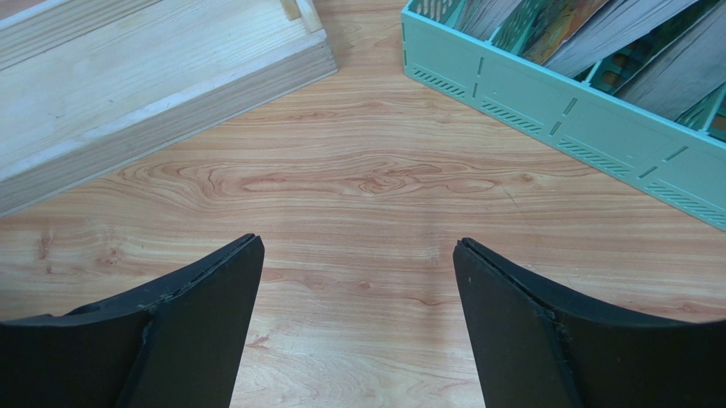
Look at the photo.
The spot at (51, 123): less than 0.65 m from camera? Write 1 for yes and 0 for no.
=> 1
Work out how far the spot at (93, 60) is from the camera's viewpoint. Use a full sentence.
=> Seen from the camera, the spot at (93, 60) lies at a depth of 0.48 m.
The spot at (358, 64) from the spot at (222, 256), distance? Use a full sentence.
=> Measured point to point, the spot at (358, 64) and the spot at (222, 256) are 0.35 m apart.
Which is closer: the spot at (222, 256), the spot at (371, 50)? Use a full sentence.
=> Between the spot at (371, 50) and the spot at (222, 256), the nearer to the camera turns out to be the spot at (222, 256).
How far off is the spot at (652, 229) from whoever took this picture? Use a full sentence.
=> The depth at the spot at (652, 229) is 0.31 m.
Measure how far the spot at (93, 60) and the spot at (652, 229) are from each other. Use a full sentence.
=> The real-world distance between the spot at (93, 60) and the spot at (652, 229) is approximately 0.66 m.
